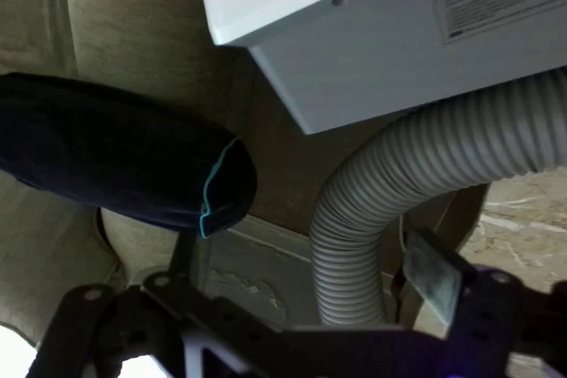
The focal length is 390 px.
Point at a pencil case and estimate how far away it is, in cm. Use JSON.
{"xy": [108, 154], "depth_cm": 48.1}
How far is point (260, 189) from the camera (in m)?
1.47
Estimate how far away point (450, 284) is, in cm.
12.9
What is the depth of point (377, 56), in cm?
31.1
